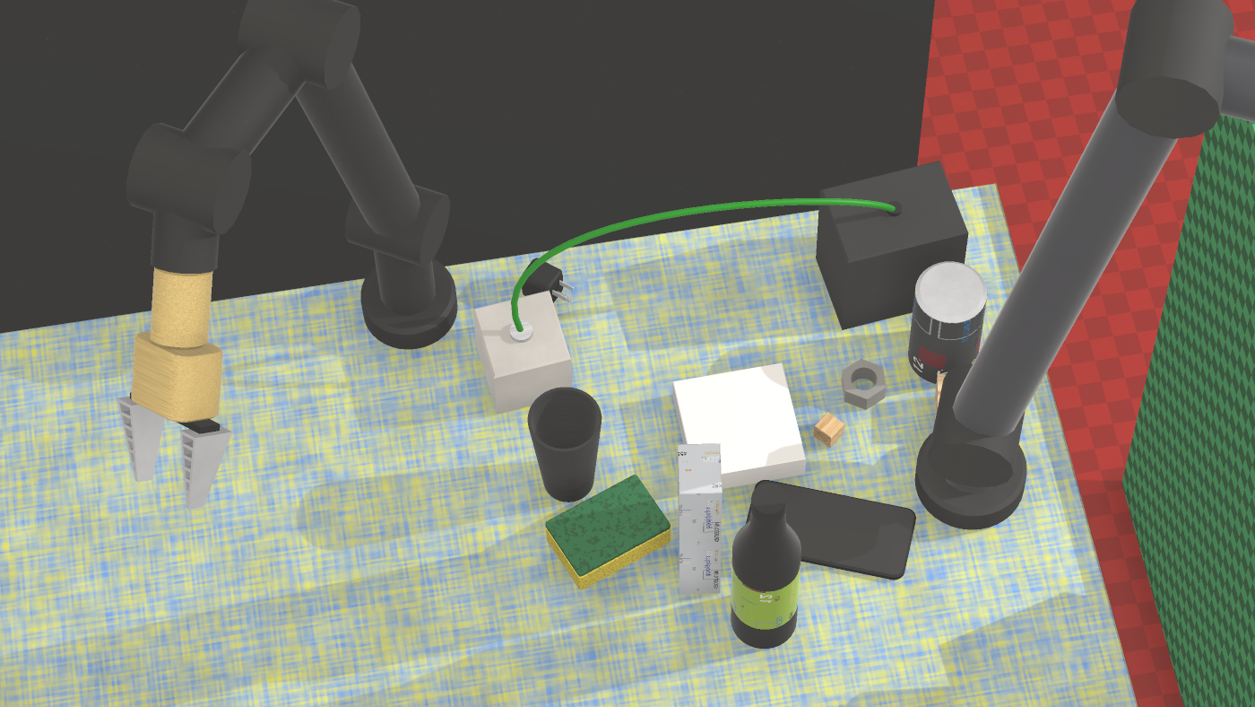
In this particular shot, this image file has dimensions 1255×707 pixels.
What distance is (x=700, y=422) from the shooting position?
3.067 meters

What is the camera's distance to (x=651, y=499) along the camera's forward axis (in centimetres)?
302.3

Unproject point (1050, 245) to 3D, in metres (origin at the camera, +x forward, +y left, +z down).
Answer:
(2.666, -0.341, -0.087)

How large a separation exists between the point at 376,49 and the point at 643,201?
44.8 centimetres

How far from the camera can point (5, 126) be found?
11.117 feet

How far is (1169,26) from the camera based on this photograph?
2.424m

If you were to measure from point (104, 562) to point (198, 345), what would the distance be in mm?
490

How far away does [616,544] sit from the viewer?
300.0cm

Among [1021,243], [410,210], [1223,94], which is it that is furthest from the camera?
[1021,243]

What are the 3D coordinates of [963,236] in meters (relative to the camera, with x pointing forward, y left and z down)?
(3.063, -0.311, -0.108)

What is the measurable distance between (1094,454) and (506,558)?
1.075 m

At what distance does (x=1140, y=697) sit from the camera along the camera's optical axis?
3.720 m

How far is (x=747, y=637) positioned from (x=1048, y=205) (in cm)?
123.9

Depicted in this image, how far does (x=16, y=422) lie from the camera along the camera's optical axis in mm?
3114

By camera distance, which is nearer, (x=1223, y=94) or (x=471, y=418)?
(x=1223, y=94)

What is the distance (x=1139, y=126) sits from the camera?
2.460 metres

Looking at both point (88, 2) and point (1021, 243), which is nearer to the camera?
point (88, 2)
